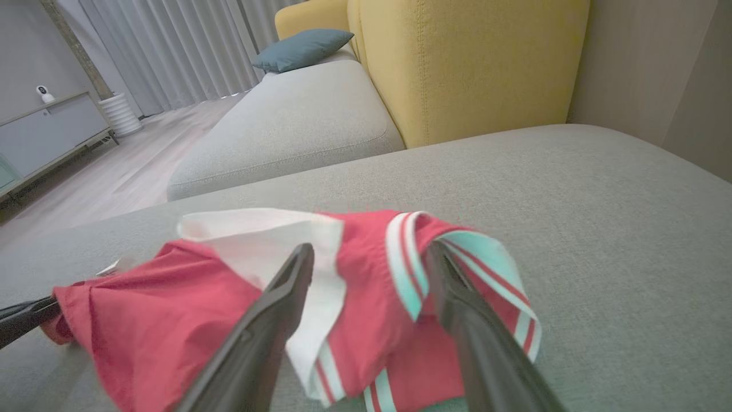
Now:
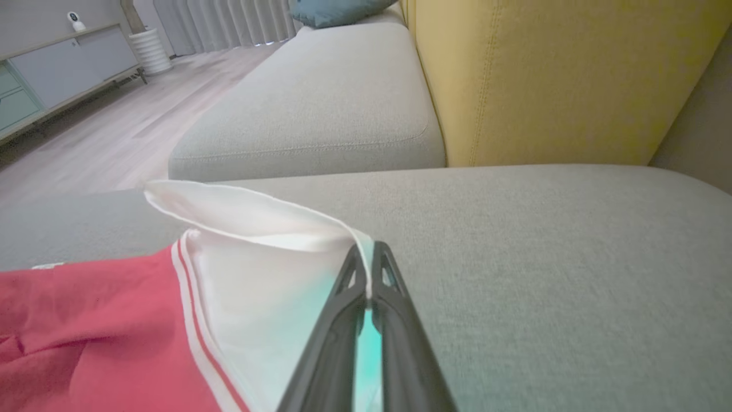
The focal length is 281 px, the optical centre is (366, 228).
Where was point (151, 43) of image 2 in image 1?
[120, 107]
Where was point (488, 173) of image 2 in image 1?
[435, 145]
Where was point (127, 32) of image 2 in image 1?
[96, 98]
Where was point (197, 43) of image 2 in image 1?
[164, 103]
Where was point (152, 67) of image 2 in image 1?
[122, 129]
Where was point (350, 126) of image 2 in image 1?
[324, 136]
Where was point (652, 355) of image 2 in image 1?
[551, 213]
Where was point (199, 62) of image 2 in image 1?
[168, 119]
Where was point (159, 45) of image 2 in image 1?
[127, 108]
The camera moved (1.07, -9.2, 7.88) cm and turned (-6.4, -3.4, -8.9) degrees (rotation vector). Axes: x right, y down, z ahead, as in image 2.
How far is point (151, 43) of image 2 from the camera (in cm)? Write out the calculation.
Same point in image 1: (120, 107)
Lens distortion: too large to triangulate
Estimated depth ≈ 255.8 cm
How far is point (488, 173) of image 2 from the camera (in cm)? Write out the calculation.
Same point in image 1: (435, 145)
Lens distortion: small
Corrected for the turn = (435, 145) rotated by (6.4, 3.4, 8.9) degrees = (471, 122)
Disparity in y = 122 - 173 = -51 px
Pixels from centre = 122 - 228 = -106 px
Depth = (focal length * move down - pixels from centre * move ahead) / disparity = (281 * (-9.2) - (-106) * 7.88) / (-51) = (-2585.2 - (-835.28)) / (-51) = -1749.92 / (-51) = 34.3 cm
